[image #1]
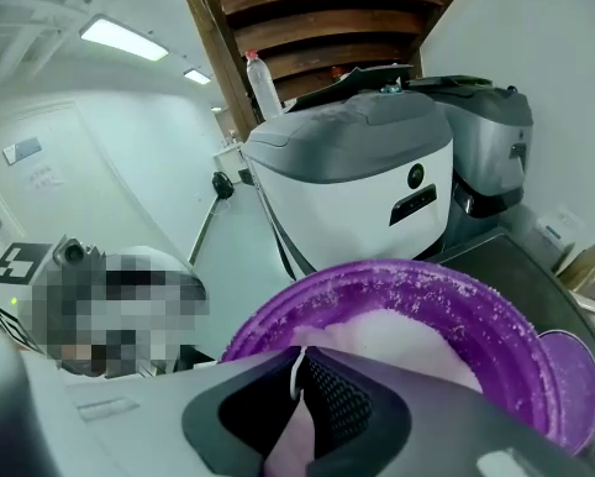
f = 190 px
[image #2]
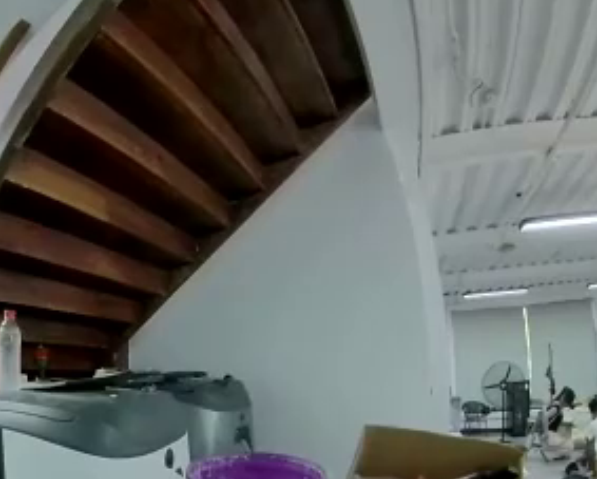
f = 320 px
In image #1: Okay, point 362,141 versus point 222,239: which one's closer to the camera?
point 362,141
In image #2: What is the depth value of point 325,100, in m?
1.7
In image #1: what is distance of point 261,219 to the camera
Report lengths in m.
2.4
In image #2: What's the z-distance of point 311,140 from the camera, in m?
1.8
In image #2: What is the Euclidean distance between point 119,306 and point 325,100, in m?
1.6
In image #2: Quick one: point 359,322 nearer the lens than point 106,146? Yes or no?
No.
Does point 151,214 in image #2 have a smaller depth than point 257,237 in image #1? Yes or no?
Yes.
